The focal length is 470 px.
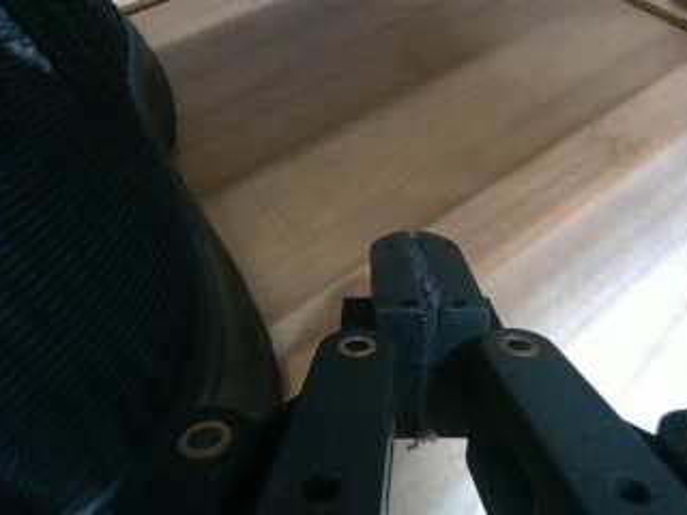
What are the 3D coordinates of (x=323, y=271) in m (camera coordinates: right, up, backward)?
(-0.006, -0.004, -0.145)

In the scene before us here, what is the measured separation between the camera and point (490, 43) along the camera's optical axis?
0.202 metres

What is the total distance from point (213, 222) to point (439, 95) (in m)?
0.102

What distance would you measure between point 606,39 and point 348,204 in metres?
0.144

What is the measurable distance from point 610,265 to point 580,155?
4.4 centimetres

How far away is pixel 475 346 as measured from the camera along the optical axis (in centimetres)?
7.9

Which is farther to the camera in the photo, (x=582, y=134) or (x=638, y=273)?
(x=582, y=134)

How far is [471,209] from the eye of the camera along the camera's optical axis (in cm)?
15.4

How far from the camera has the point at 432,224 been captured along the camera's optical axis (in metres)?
0.152

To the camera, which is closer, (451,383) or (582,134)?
(451,383)

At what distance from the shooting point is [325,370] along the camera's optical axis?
67 millimetres

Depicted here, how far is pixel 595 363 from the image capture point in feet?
0.415

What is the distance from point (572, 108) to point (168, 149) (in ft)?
0.511

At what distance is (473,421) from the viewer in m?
0.076

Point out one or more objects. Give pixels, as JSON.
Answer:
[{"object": "dark shoe", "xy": [41, 267]}]

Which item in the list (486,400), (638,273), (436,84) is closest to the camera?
(486,400)

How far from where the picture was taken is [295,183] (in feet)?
0.546

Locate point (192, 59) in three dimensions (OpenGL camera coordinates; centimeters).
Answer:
(-6.7, 8.8, -21.0)
